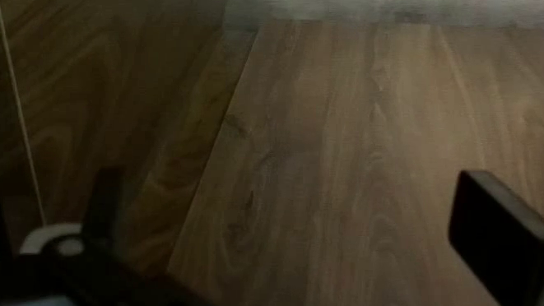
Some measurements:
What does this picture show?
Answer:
It shows a dim close-up of brown wood-grain surfaces, with dark gripper parts at the lower edges.
Hey, which is nearer the camera, the surface at 67,298 or the surface at 403,106? Reply in plain English.
Answer:
Pretty sure it's the surface at 67,298.
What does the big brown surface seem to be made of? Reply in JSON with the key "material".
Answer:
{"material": "wood or wood-look laminate"}
What depth does the camera see the surface at 518,74 at? Reply in plain English.
Answer:
It's about 66.9 centimetres away.
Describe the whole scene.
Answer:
Brown wood-grain surfaces fill most of the view, with a darker section on the left divided from the rest by a slanting line. A pale grey strip runs along the top. Dark, blurry gripper parts appear at the lower left and right, and the lighting is dim.
The surface at 214,136 vs the point at 117,37, which is nearer the lens? Reply in plain English.
Answer:
The point at 117,37 is the nearer one.
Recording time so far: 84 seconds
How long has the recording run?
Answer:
The recording has run for 84 seconds.
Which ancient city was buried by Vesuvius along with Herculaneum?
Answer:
Pompeii
